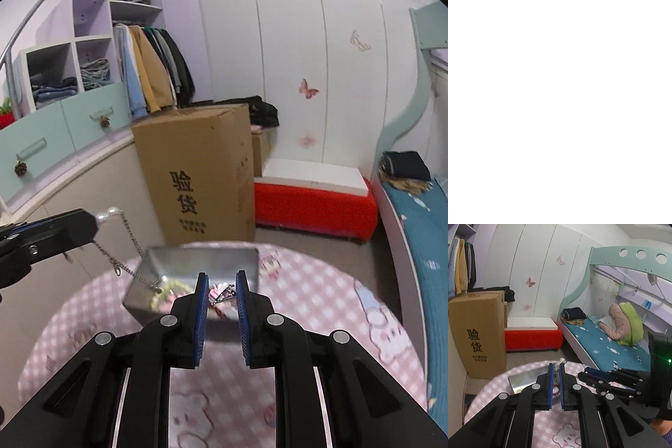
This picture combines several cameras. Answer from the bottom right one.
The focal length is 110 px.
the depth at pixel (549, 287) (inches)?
~54.1 inches
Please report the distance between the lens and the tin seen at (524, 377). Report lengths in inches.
~10.2 inches
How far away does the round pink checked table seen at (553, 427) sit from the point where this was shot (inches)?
~7.6 inches
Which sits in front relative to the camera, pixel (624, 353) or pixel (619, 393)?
pixel (619, 393)
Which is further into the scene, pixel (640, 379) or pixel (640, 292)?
pixel (640, 292)
